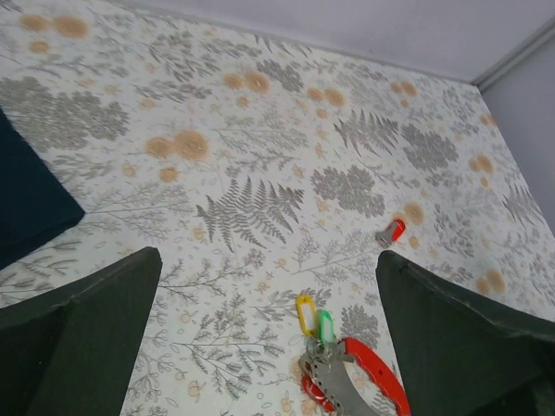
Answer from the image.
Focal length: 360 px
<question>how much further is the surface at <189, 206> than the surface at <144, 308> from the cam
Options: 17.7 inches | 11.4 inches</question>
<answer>11.4 inches</answer>
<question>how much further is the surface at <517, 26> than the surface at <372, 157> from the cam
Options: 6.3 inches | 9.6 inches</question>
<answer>6.3 inches</answer>
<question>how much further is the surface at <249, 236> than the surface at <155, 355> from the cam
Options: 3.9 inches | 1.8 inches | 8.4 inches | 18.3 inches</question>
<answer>3.9 inches</answer>
